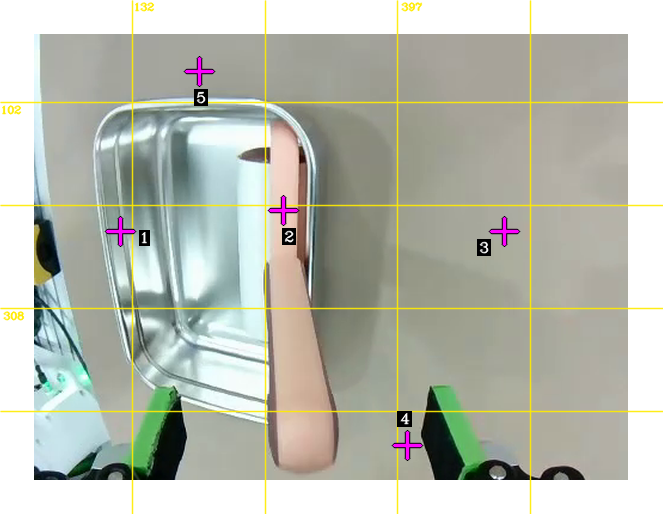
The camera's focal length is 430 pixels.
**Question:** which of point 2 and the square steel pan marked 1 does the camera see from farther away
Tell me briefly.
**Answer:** Farther: the square steel pan marked 1

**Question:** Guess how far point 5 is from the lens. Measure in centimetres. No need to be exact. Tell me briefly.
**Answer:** Maybe 24 cm.

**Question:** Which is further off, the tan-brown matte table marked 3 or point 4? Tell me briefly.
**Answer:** Farther: point 4

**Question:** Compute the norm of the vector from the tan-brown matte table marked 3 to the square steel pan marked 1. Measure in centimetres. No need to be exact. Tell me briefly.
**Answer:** About 22 cm apart.

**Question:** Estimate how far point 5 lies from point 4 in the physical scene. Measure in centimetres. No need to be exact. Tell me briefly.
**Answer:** My estimate is 29 cm.

